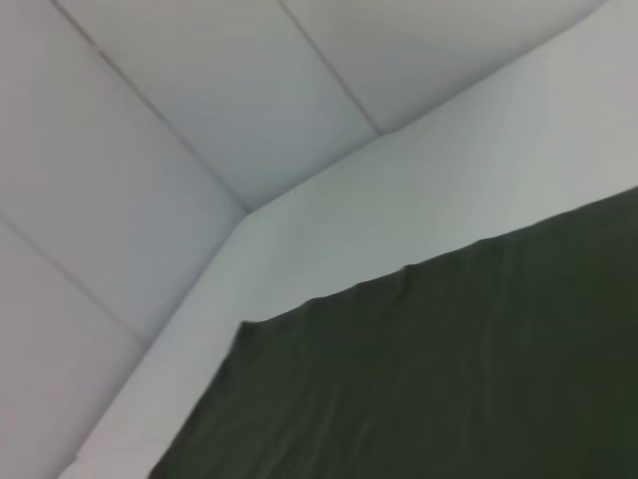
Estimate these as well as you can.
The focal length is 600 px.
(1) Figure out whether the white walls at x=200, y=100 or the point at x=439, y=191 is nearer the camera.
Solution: The point at x=439, y=191.
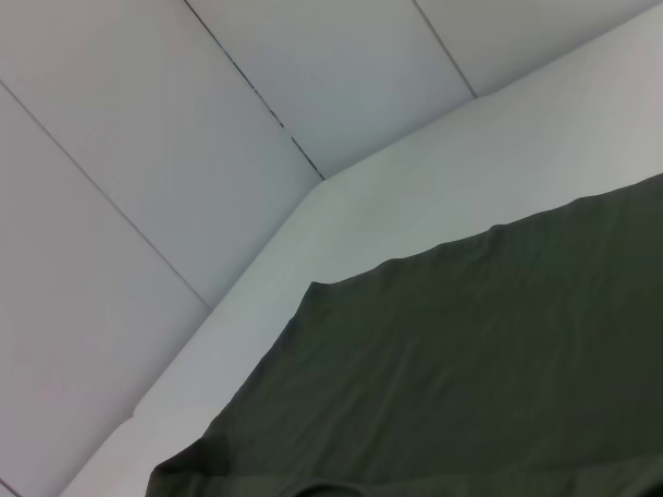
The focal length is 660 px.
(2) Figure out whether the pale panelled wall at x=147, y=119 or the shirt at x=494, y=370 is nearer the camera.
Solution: The shirt.
